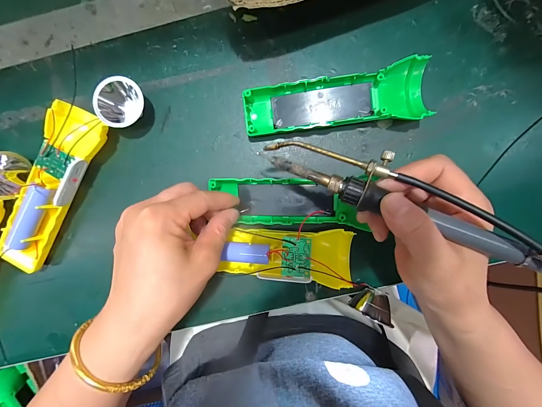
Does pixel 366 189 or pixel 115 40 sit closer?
pixel 366 189

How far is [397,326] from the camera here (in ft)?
1.05

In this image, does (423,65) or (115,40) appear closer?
(423,65)

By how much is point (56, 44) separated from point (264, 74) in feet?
0.70

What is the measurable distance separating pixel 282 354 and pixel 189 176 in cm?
21.5

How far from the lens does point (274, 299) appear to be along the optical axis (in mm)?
258

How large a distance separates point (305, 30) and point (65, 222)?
1.010 feet

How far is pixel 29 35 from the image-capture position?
0.25 metres

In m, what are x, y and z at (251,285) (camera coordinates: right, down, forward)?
(-0.021, 0.085, 0.261)

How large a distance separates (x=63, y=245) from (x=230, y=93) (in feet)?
0.77

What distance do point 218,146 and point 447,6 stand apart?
253 mm

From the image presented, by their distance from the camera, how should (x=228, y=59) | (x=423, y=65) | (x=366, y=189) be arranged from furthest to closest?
(x=228, y=59)
(x=423, y=65)
(x=366, y=189)

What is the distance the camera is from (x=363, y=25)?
24.0 cm

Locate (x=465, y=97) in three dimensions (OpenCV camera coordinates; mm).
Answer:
(186, -102, 238)

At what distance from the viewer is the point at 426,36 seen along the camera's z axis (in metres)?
0.24

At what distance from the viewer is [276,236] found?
23.0 cm

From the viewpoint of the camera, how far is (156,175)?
258 mm

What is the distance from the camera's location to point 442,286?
6.07 inches

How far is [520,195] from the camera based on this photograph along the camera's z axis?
24.3 centimetres

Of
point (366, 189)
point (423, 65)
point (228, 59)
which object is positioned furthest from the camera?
point (228, 59)

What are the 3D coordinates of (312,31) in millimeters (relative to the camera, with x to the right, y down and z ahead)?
(40, -167, 240)

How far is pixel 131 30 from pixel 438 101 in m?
0.31
